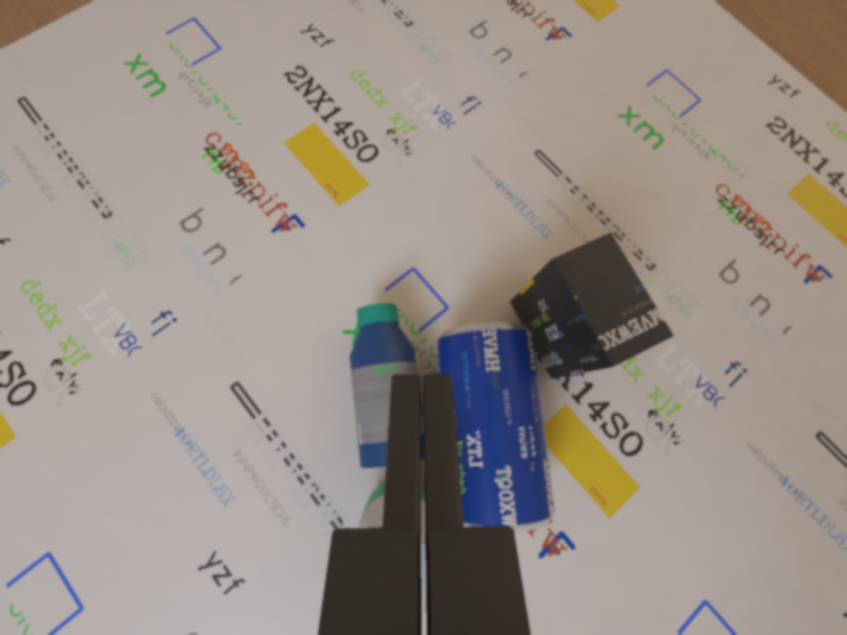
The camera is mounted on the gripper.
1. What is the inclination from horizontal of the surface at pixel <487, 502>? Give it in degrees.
24
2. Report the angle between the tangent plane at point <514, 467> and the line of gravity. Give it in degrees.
84
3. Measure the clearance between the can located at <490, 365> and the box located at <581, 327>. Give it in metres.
0.010
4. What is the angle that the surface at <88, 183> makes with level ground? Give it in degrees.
0
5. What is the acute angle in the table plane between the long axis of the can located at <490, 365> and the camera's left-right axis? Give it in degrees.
86
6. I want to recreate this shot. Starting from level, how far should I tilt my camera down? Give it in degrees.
77
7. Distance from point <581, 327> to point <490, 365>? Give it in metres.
0.057
